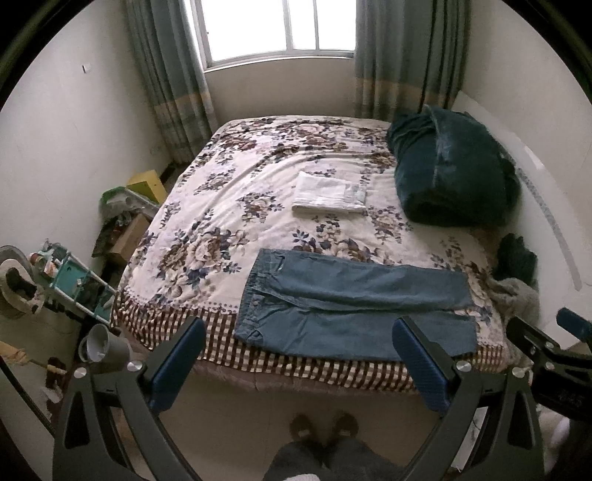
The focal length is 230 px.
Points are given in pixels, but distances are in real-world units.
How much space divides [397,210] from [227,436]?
1686mm

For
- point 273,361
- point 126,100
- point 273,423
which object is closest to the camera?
point 273,361

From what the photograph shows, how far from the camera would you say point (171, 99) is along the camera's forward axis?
5.850 ft

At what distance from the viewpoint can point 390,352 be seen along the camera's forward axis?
0.763 m

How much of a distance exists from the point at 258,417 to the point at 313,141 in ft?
6.161

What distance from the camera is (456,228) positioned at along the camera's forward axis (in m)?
1.087

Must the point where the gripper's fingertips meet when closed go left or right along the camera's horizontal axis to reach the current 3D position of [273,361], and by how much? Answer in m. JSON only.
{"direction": "left", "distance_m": 0.087}

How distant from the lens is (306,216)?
1.164 metres

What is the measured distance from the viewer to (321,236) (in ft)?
3.594

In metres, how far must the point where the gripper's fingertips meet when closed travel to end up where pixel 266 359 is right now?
0.761

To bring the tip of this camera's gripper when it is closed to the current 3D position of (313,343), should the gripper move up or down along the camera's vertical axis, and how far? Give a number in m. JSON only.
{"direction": "down", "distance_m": 0.314}

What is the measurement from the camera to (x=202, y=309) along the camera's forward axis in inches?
36.19

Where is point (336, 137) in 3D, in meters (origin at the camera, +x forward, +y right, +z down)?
(1.553, 0.301, -0.836)

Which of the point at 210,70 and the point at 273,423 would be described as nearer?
the point at 273,423

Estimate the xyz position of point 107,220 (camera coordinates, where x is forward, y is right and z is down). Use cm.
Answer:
(173.9, -193.6, -29.8)

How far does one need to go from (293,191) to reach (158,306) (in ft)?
3.087

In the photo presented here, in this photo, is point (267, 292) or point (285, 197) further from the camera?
point (285, 197)

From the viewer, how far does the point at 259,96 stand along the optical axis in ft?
6.105

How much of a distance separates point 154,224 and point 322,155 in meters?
1.185

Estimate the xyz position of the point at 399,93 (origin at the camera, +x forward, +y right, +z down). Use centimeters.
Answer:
(159.2, 95.1, -144.2)

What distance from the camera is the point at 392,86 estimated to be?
1.531m

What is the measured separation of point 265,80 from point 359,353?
2.262m

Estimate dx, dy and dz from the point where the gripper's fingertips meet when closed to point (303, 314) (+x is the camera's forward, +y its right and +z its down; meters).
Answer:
(0.746, 0.029, 0.220)

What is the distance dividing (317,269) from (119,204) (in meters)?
1.858

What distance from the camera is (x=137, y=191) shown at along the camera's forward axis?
186.8 centimetres

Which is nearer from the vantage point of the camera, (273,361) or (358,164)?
(273,361)

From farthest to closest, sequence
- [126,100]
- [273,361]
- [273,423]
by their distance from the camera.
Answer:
1. [126,100]
2. [273,423]
3. [273,361]
